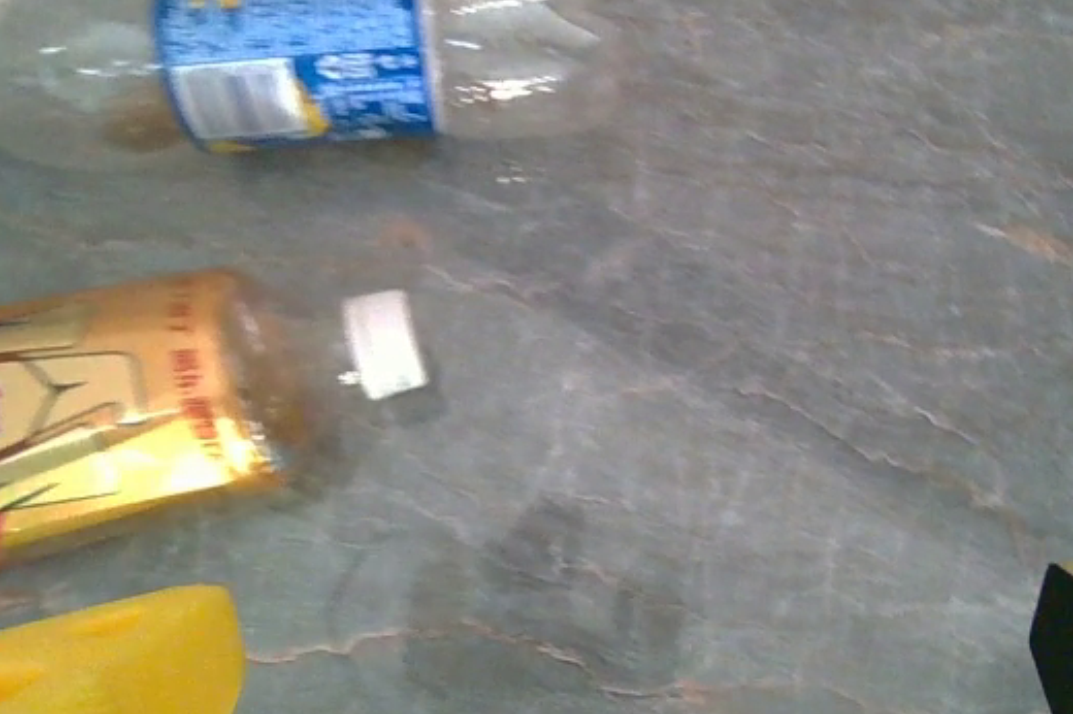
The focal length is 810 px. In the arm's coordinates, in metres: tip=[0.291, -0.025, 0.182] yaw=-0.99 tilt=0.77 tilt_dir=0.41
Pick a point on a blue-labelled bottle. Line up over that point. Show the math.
Blue-labelled bottle: pixel (108, 67)
Spot straight below the gripper: (555, 577)
Error right in the image ≈ -0.138 m
Error up in the image ≈ 0.147 m
Image right, in the arm's axes = (cos(yaw), sin(yaw)) = (cos(-0.99), sin(-0.99)) = (0.549, -0.836)
Image up, in the arm's axes = (-sin(yaw), cos(yaw)) = (0.836, 0.549)
Move = error right × image right + error up × image up = -0.138 × (0.549, -0.836) + 0.147 × (0.836, 0.549) = (0.047, 0.196) m
New position = tip + move = (0.291, -0.025) + (0.047, 0.196) = (0.338, 0.171) m
Length of the move = √(0.047² + 0.196²) = 0.202 m
Already lined up (within 0.02 m)? 0.202 ≥ 0.02, so no
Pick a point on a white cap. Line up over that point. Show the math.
White cap: pixel (382, 351)
Spot straight below the gripper: (555, 577)
Error right in the image ≈ -0.052 m
Error up in the image ≈ 0.061 m
Image right, in the arm's axes = (cos(yaw), sin(yaw)) = (cos(-0.99), sin(-0.99)) = (0.549, -0.836)
Image up, in the arm's axes = (-sin(yaw), cos(yaw)) = (0.836, 0.549)
Move = error right × image right + error up × image up = -0.052 × (0.549, -0.836) + 0.061 × (0.836, 0.549) = (0.022, 0.077) m
New position = tip + move = (0.291, -0.025) + (0.022, 0.077) = (0.313, 0.052) m
Length of the move = √(0.022² + 0.077²) = 0.080 m
Already lined up (within 0.02 m)? 0.080 ≥ 0.02, so no
